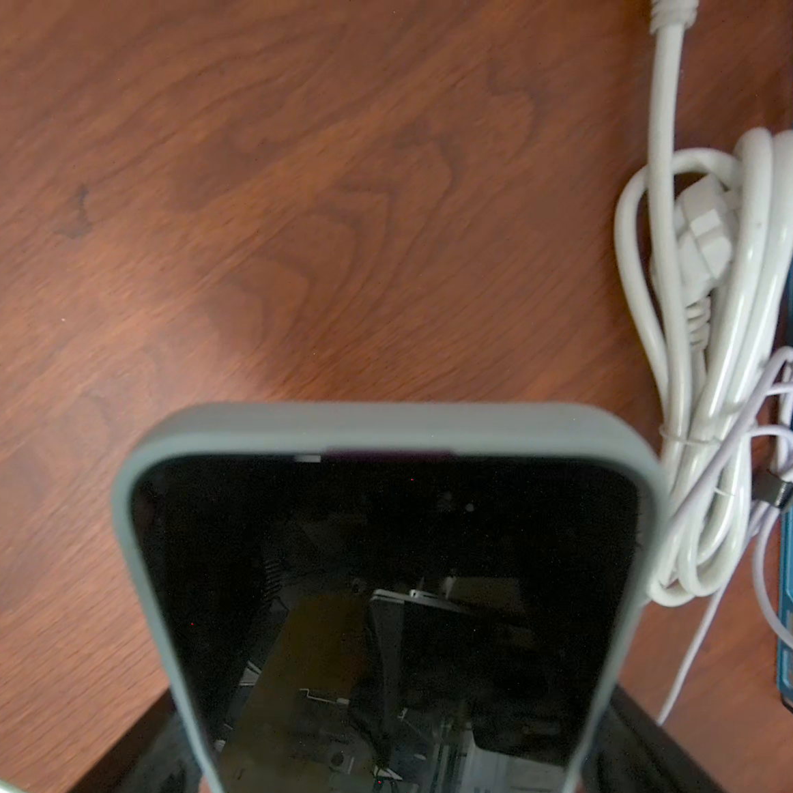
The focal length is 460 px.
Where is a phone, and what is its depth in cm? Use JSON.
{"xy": [375, 652], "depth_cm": 8.0}
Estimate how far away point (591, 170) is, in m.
0.162
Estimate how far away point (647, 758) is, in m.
0.067
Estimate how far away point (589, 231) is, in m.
0.169
